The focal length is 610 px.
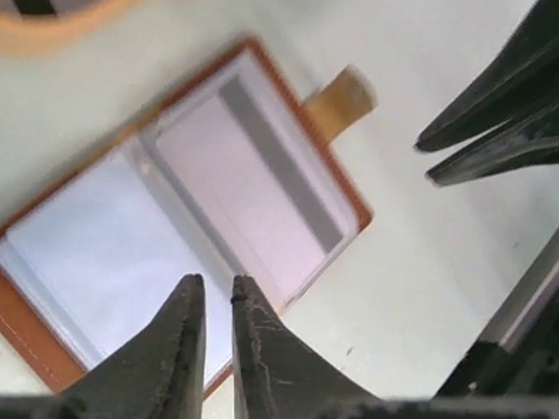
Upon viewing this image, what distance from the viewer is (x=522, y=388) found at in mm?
343

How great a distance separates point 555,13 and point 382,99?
169mm

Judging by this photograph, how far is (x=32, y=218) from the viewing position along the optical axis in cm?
20.8

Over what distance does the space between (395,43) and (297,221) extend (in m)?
0.12

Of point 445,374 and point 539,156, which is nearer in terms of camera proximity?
point 539,156

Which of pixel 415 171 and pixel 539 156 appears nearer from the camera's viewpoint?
pixel 539 156

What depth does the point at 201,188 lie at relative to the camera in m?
0.24

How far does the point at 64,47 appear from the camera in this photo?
227 millimetres

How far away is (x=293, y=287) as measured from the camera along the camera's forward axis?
26.2 cm

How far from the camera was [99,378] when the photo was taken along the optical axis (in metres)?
0.08

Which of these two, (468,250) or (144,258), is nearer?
(144,258)

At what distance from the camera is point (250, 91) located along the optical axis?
25.7 cm

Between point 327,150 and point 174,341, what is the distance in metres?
0.20

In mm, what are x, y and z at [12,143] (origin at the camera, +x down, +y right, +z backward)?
(-24, -97, -215)

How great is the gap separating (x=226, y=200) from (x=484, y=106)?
0.11 meters

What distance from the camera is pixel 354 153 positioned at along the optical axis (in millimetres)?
302

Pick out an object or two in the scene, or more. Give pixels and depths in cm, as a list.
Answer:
- card holder (44,307): 20.8 cm

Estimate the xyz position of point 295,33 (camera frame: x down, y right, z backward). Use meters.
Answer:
(-0.082, 0.007, -0.288)
